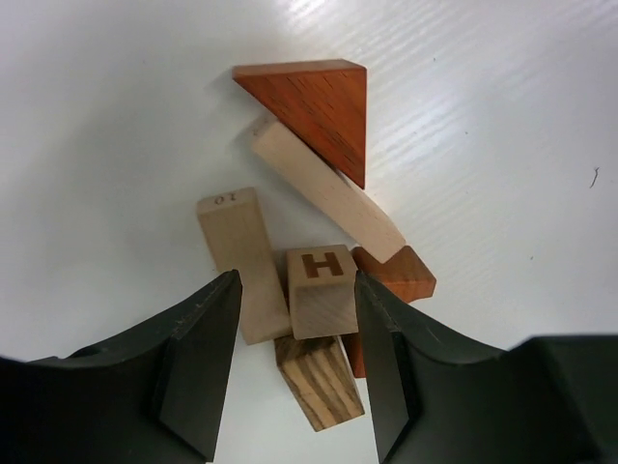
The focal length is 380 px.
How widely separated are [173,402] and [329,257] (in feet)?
0.341

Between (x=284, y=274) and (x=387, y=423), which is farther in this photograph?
(x=284, y=274)

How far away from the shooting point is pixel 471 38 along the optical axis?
0.144 m

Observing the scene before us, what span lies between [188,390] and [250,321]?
89 millimetres

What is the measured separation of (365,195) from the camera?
155 millimetres

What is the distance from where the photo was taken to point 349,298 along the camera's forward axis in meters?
0.162

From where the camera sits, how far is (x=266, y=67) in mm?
128

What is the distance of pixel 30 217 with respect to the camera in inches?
5.80

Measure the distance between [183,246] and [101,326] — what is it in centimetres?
5.9

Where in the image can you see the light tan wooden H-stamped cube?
(324,295)

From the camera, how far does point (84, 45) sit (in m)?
0.123

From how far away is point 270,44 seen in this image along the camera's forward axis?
13.3cm

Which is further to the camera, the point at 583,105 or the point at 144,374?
the point at 583,105

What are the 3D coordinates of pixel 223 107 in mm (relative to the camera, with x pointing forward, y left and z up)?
(140, 33, 46)

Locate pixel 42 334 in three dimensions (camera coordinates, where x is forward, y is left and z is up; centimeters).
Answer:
(17.4, 12.6, -4.8)

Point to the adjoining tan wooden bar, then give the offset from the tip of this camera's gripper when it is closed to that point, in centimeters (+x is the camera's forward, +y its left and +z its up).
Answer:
(238,259), offset (0.9, 2.4, 0.7)

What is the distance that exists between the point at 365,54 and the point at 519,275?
0.491 feet

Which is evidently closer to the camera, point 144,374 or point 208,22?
point 144,374

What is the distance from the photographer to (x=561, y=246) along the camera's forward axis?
20.6 cm
